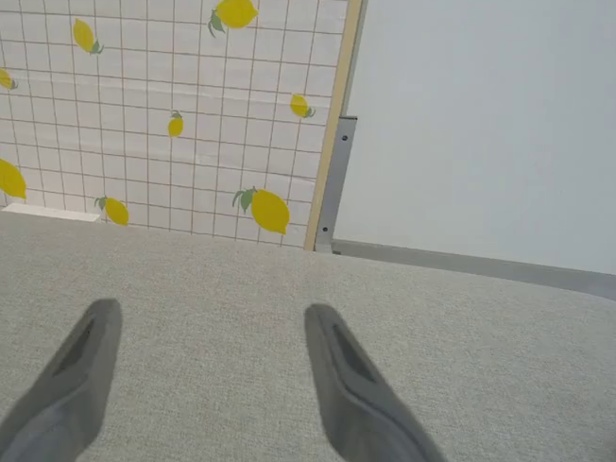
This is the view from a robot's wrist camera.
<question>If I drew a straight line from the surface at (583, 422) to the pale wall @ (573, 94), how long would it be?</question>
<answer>The Euclidean distance from the surface at (583, 422) to the pale wall @ (573, 94) measures 917 mm.</answer>
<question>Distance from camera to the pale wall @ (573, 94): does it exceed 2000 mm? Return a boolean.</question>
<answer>False</answer>
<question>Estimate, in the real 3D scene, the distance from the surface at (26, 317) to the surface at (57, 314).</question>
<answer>As the crow flies, the surface at (26, 317) to the surface at (57, 314) is 21 mm.</answer>
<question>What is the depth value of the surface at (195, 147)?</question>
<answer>From the viewpoint of this photo, the surface at (195, 147) is 914 mm away.</answer>
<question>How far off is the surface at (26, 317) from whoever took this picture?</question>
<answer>Seen from the camera, the surface at (26, 317) lies at a depth of 290 mm.</answer>
